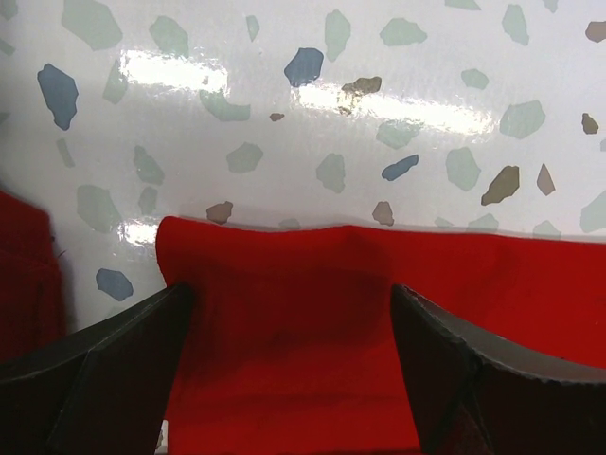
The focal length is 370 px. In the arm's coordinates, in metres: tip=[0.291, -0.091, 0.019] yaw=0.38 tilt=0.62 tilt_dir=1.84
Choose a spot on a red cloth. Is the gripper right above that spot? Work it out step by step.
Red cloth: pixel (303, 313)
Spot straight below the gripper: (288, 285)
Offset right in the picture ≈ 0.007 m
Offset up in the picture ≈ -0.012 m
Picture right, in the arm's axes = (cos(yaw), sin(yaw)) = (cos(0.38), sin(0.38)) = (0.929, 0.371)
Picture up, in the arm's axes = (-sin(yaw), cos(yaw)) = (-0.371, 0.929)
Move = offset right × picture right + offset up × picture up = 0.007 × (0.929, 0.371) + (-0.012) × (-0.371, 0.929) = (0.011, -0.009) m
New position = tip + move = (0.291, -0.091) + (0.011, -0.009) = (0.302, -0.100) m
Distance to move = √(0.011² + (-0.009)²) = 0.014 m
Lined up (within 0.02 m)? 0.014 < 0.02, so yes
